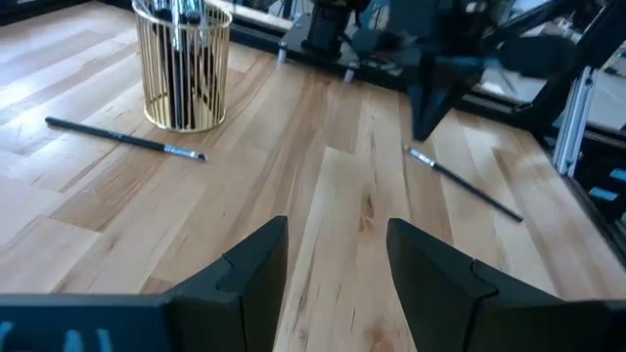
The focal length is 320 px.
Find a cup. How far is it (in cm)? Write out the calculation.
Position in the image: (183, 64)
Endpoints: (141, 66), (226, 66)
Span in the image = 226 − 141 = 85 px
Actual span ≈ 7.4 cm
Depth = focal length × actual span / span in the image = 320 × 7.4 / 85 = 27.9 cm
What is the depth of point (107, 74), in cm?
35.4
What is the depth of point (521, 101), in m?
0.510
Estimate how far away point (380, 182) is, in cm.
32.5
